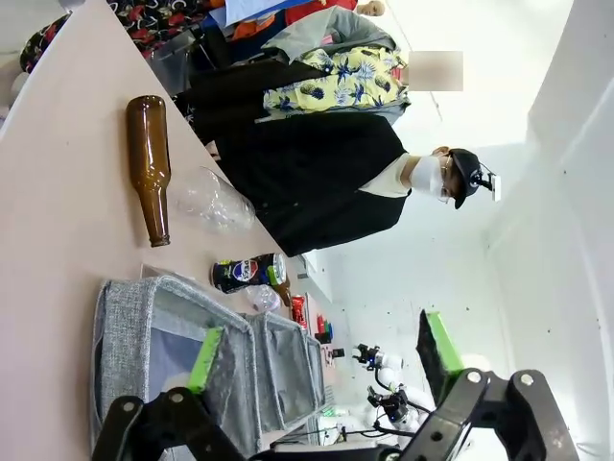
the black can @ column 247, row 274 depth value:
596 millimetres
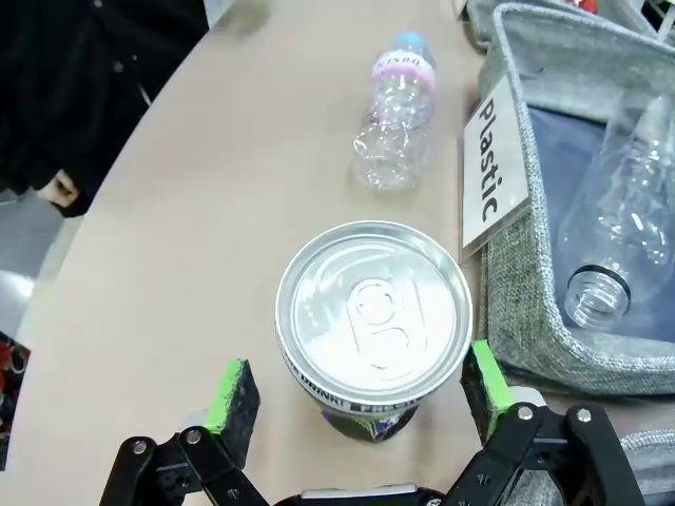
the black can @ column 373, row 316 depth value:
100 millimetres
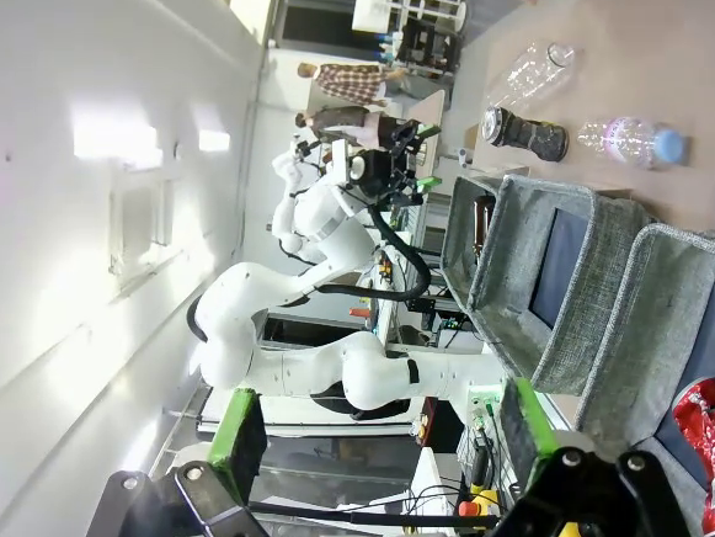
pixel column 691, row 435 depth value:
258 millimetres
